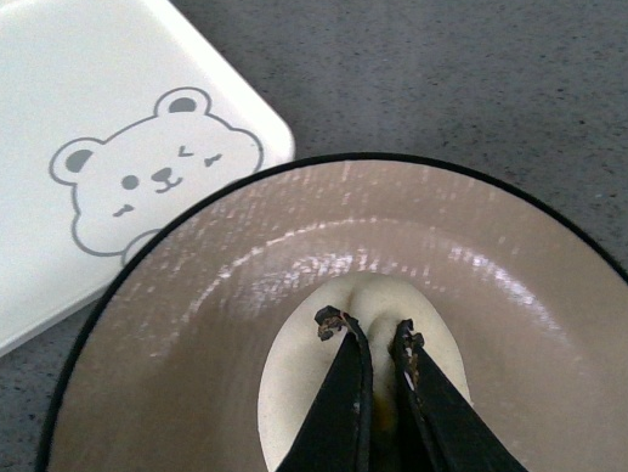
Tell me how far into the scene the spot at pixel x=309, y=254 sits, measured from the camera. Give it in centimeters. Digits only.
21.4

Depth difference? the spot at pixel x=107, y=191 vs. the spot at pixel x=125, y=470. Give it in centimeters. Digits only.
12.5

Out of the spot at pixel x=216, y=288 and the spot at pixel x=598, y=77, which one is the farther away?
spot at pixel x=598, y=77

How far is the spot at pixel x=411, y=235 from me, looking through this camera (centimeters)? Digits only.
21.1

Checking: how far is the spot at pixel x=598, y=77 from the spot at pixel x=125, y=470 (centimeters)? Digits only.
34.3

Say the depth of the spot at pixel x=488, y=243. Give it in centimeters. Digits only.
20.2

